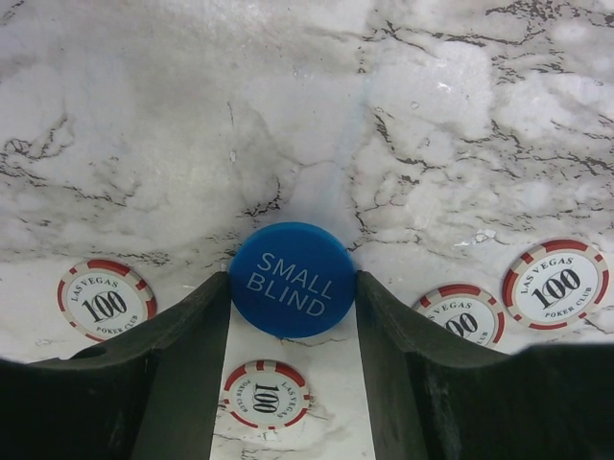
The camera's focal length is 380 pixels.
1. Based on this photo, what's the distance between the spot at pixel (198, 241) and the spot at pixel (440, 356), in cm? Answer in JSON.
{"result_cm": 10.6}
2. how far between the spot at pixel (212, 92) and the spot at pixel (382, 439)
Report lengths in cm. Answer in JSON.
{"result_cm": 11.8}
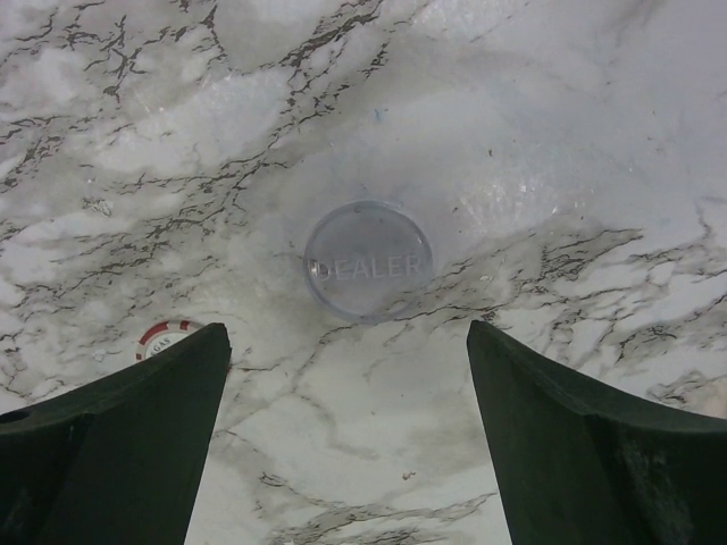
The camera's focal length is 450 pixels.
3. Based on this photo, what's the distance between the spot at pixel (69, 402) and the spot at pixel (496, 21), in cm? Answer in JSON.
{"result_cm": 15.8}
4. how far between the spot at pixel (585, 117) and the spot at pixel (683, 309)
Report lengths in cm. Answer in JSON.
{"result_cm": 9.6}
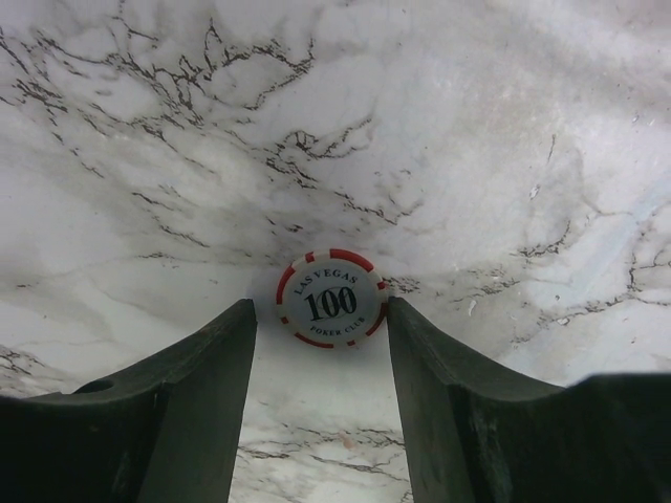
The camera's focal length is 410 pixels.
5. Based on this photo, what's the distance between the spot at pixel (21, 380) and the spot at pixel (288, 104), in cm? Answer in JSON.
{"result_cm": 15.8}
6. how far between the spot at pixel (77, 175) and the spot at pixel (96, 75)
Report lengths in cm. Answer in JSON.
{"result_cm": 3.3}
